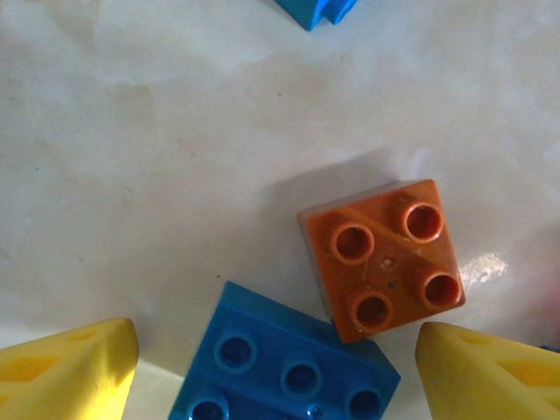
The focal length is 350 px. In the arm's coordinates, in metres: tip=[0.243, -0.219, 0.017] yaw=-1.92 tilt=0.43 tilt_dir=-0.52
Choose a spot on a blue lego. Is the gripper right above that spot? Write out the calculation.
Blue lego: pixel (269, 362)
Going straight down, the gripper lands at: (277, 338)
Offset right in the picture ≈ -0.003 m
Offset up in the picture ≈ 0.000 m
Picture right, in the arm's axes = (cos(yaw), sin(yaw)) = (cos(-1.92), sin(-1.92)) = (-0.342, -0.940)
Picture up, in the arm's axes = (-sin(yaw), cos(yaw)) = (0.940, -0.342)
Move = offset right × picture right + offset up × picture up = -0.003 × (-0.342, -0.940) + 0.000 × (0.940, -0.342) = (0.001, 0.003) m
Target = tip + move = (0.243, -0.219) + (0.001, 0.003) = (0.244, -0.216) m
Length of the move = √(0.001² + 0.003²) = 0.003 m
Lined up (within 0.02 m)? 0.003 < 0.02, so yes
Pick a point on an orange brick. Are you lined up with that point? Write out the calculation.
Orange brick: pixel (380, 247)
Going straight down, the gripper lands at: (277, 338)
Offset right in the picture ≈ 0.022 m
Offset up in the picture ≈ 0.027 m
Picture right, in the arm's axes = (cos(yaw), sin(yaw)) = (cos(-1.92), sin(-1.92)) = (-0.342, -0.940)
Picture up, in the arm's axes = (-sin(yaw), cos(yaw)) = (0.940, -0.342)
Move = offset right × picture right + offset up × picture up = 0.022 × (-0.342, -0.940) + 0.027 × (0.940, -0.342) = (0.018, -0.030) m
Target = tip + move = (0.243, -0.219) + (0.018, -0.030) = (0.261, -0.249) m
Length of the move = √(0.018² + (-0.030)²) = 0.035 m
Lined up (within 0.02 m)? 0.035 ≥ 0.02, so no
